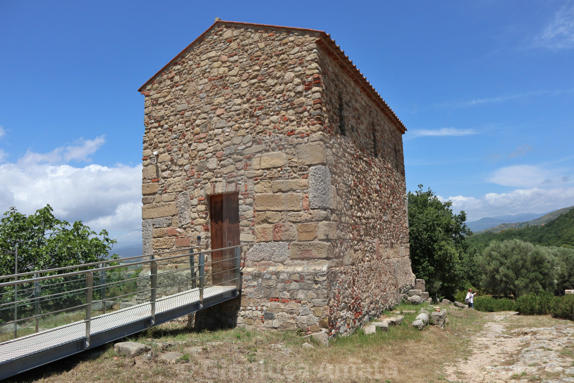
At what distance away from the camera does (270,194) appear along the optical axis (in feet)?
27.4

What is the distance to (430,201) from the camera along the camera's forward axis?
2488 cm

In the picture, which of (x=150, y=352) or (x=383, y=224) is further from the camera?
(x=383, y=224)

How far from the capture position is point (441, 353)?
7.75 meters

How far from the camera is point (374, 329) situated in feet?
27.7

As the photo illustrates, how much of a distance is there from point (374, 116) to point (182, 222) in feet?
21.2

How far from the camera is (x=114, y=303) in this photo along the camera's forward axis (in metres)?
6.50

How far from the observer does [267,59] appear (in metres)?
8.75

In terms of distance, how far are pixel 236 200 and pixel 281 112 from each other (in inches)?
90.1

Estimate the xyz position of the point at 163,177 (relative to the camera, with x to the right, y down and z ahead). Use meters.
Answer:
(-3.22, -0.37, 9.97)

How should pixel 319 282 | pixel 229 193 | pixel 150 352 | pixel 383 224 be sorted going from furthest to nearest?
pixel 383 224 > pixel 229 193 > pixel 319 282 > pixel 150 352

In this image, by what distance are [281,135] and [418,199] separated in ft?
56.2

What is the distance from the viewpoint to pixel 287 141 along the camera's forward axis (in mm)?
8281

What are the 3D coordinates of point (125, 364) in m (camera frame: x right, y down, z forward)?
(-2.29, 2.45, 5.41)

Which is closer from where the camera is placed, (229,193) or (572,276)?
(229,193)

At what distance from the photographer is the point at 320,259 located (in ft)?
25.4

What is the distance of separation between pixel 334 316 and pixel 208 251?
287cm

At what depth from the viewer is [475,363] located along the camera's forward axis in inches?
281

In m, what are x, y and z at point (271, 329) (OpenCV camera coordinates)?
(-0.31, 2.86, 7.92)

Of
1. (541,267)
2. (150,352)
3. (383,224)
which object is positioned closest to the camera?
(150,352)

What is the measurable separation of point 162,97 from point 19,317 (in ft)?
21.9

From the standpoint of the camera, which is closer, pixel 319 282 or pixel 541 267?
pixel 319 282

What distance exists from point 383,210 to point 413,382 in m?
6.26
